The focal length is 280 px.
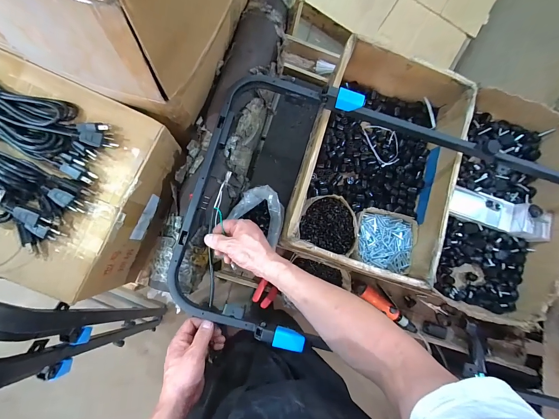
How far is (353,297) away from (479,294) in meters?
0.564

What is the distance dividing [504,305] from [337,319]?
1.960 feet

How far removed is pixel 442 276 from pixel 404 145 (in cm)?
38.2

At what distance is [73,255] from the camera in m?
0.457

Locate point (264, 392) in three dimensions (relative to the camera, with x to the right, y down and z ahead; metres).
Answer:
(-0.022, 0.263, 0.398)

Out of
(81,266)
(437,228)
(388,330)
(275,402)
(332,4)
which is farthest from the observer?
(332,4)

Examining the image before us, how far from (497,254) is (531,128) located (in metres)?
0.407

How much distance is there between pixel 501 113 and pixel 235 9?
78.8cm

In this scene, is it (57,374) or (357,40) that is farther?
(357,40)

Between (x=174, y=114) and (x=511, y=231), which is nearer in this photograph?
(x=174, y=114)

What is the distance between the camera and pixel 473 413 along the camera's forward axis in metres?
0.261

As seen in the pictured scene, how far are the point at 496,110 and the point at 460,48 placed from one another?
1134mm

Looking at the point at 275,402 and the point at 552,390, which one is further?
the point at 552,390

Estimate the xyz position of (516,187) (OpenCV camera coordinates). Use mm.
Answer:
(711, -66, 832)

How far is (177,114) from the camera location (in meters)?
0.526

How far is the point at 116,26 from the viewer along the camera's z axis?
1.064 feet

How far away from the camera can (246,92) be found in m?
0.582

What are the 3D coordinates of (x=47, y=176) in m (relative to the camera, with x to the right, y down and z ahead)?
(-0.384, -0.054, 0.458)

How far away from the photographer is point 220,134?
0.543m

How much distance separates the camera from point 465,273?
77.1cm

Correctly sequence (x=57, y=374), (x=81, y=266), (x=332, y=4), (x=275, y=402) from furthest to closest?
(x=332, y=4), (x=57, y=374), (x=81, y=266), (x=275, y=402)

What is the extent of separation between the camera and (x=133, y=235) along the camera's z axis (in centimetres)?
55.7

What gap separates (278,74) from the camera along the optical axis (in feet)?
2.054
